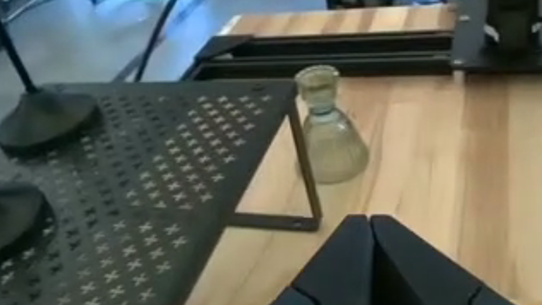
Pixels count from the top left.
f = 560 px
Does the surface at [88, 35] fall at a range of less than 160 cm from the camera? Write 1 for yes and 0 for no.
0
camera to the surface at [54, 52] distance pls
327 cm
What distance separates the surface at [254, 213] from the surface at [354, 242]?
41 cm
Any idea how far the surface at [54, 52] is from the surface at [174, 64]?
89 cm
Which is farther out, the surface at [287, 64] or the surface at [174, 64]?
the surface at [174, 64]
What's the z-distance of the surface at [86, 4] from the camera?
384 cm
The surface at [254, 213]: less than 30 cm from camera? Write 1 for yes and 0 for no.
0
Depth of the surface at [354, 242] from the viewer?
9 cm
